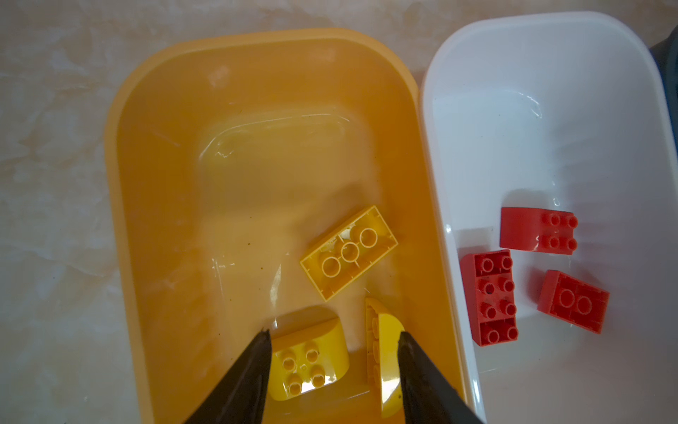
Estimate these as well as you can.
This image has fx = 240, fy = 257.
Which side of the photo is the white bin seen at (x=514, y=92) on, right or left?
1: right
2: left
1
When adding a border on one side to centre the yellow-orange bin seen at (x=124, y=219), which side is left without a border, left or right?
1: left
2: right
2
